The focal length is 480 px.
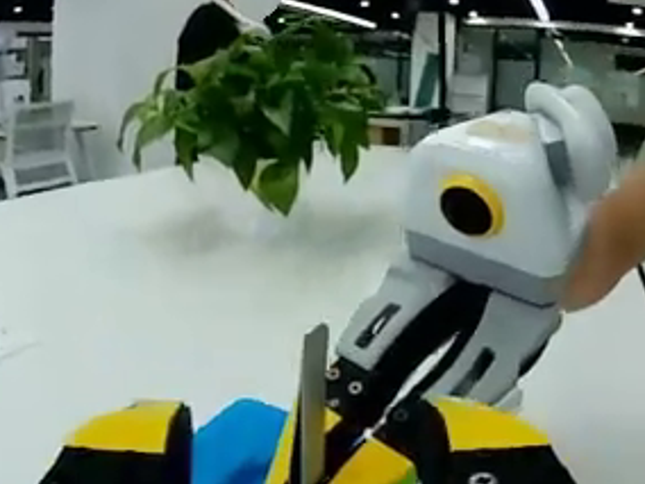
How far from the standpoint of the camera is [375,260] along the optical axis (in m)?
0.68

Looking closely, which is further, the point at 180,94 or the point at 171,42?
the point at 171,42

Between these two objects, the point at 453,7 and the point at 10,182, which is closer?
the point at 10,182

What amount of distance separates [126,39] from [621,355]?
325.5 cm

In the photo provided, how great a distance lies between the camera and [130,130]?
8.243ft

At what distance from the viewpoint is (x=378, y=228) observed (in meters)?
0.83

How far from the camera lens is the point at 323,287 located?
1.925 feet

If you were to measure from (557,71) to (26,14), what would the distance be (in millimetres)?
6630

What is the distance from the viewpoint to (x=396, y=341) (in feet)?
0.65

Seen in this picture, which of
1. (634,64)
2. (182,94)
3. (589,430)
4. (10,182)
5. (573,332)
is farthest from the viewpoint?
(634,64)

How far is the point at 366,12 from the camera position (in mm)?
5429

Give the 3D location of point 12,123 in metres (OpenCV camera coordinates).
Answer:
(-1.778, -0.638, 2.276)

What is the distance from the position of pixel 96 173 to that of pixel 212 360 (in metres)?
2.96

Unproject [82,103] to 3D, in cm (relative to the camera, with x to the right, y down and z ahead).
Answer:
(-173.9, -97.5, 306.4)

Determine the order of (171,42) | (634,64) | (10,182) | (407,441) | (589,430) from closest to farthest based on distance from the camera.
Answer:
1. (407,441)
2. (589,430)
3. (10,182)
4. (171,42)
5. (634,64)

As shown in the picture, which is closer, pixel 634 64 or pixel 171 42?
pixel 171 42

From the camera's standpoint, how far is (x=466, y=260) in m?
0.19

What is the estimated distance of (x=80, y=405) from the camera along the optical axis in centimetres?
33.2

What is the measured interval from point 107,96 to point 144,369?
304.9cm

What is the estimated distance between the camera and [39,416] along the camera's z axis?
307 millimetres

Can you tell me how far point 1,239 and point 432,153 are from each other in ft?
2.47

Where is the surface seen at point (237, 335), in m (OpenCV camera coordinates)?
(-0.084, 0.094, 0.467)

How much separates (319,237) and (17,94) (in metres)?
3.23
